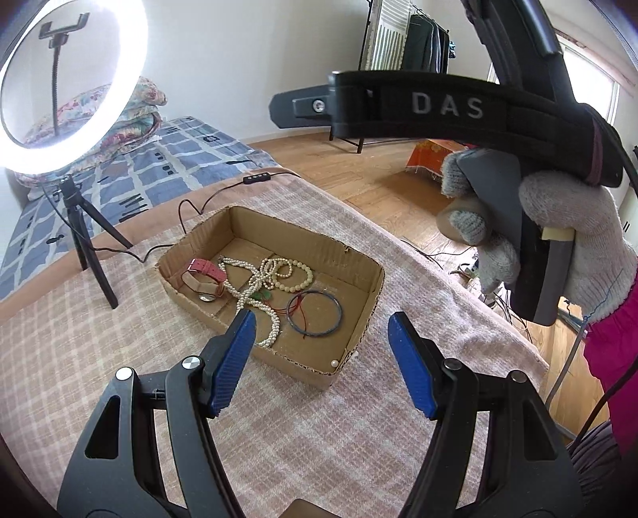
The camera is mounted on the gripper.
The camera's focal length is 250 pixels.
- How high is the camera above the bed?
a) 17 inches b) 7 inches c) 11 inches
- c
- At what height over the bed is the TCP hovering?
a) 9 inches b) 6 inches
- b
